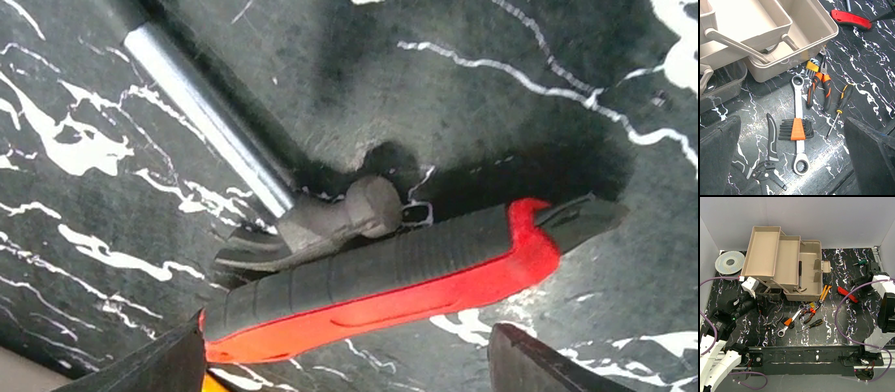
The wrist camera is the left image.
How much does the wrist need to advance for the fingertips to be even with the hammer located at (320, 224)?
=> 36 millimetres
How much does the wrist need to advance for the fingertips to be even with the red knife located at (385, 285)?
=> 17 millimetres
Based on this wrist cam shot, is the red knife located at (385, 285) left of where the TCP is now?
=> nope
